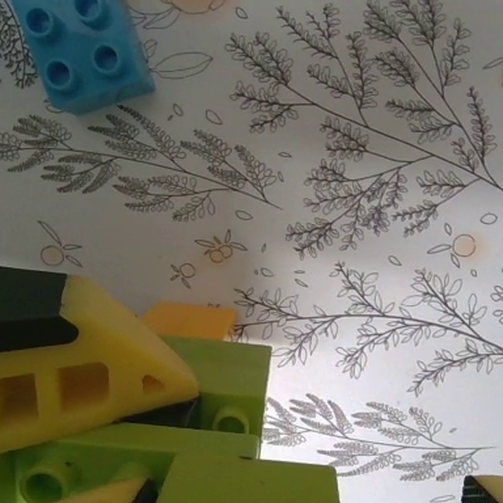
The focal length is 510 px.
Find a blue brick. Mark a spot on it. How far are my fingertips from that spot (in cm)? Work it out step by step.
Where the fingertips would meet: pixel (311, 502), depth: about 9.3 cm
Blue brick: pixel (81, 36), depth: about 16.1 cm
Ahead = object depth - fingertip depth = 16.1 - 9.3 = 6.8 cm
Right of the fingertips: about -7.2 cm
Down from the fingertips: about -12.2 cm
Distance = sqrt(ahead^2 + right^2 + down^2) = sqrt(6.8^2 + (-7.2)^2 + (-12.2)^2) = 15.7 cm
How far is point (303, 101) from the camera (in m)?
0.19
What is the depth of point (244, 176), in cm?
19.2
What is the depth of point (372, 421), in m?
0.22
